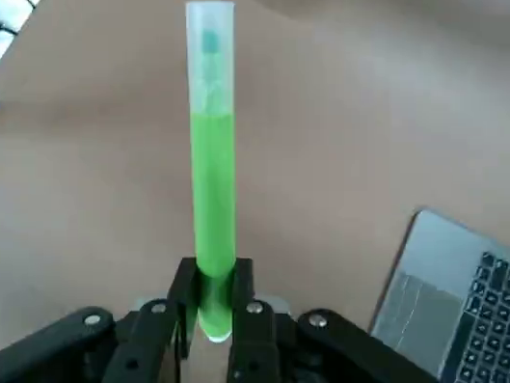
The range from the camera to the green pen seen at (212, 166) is 5 in.
